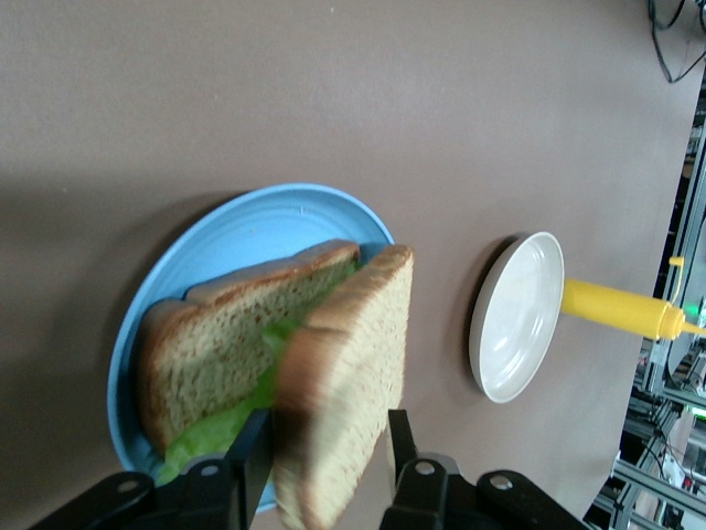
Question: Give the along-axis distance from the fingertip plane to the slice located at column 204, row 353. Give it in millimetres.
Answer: 57 millimetres

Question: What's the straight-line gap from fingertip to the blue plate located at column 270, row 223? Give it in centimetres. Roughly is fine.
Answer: 13 centimetres

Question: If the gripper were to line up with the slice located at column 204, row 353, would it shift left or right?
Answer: Left

